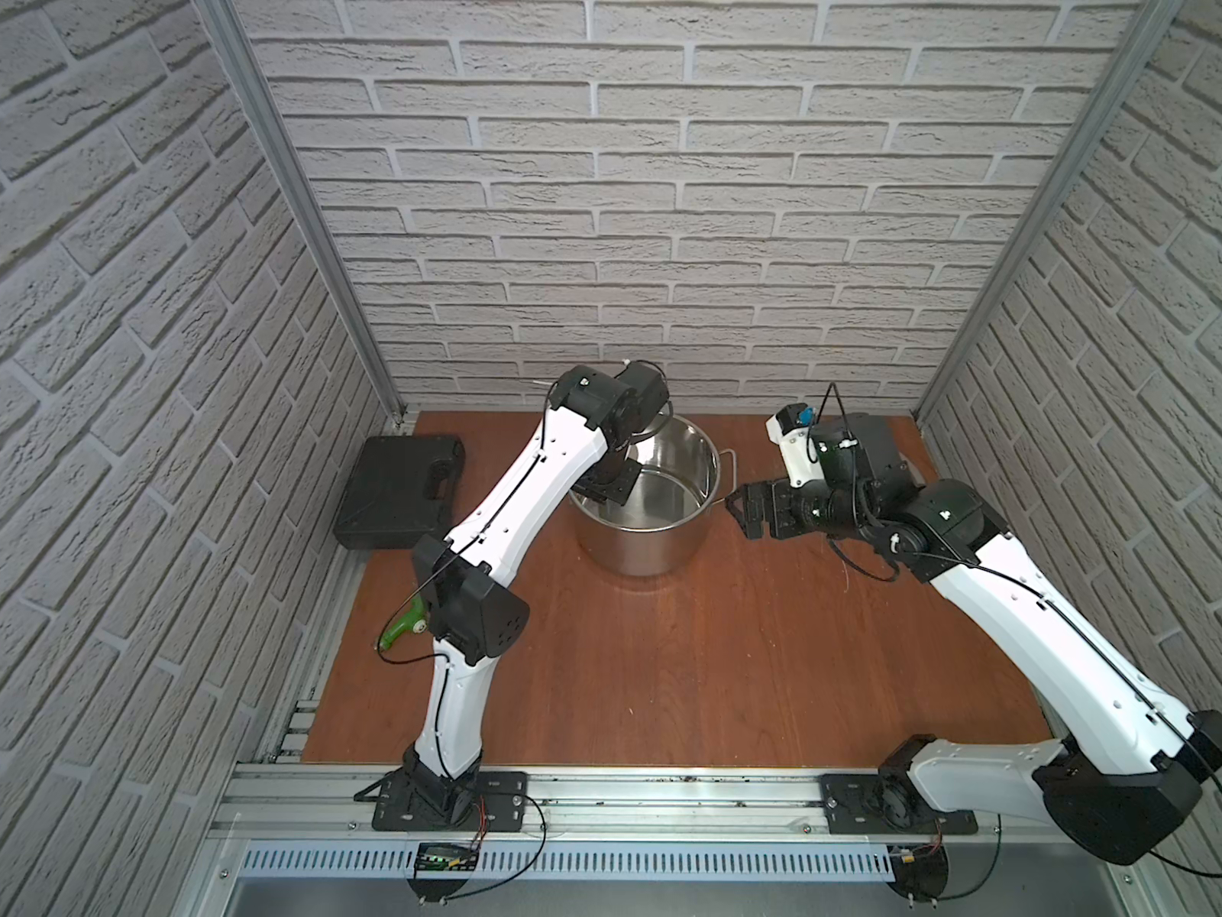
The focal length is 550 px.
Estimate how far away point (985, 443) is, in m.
1.058
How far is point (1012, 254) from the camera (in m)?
0.952
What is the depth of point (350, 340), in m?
1.079
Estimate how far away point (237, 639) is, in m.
0.774
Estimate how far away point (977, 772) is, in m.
0.556
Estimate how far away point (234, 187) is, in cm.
75.5
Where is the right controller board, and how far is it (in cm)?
(921, 870), 71.1 cm
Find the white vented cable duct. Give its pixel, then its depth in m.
(254, 863), 0.711 m
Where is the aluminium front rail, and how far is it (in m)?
(566, 805), 0.770 m
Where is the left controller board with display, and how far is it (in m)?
(429, 855), 0.735 m
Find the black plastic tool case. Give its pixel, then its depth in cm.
(400, 495), 101.2 cm
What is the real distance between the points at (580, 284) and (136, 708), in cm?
86.7
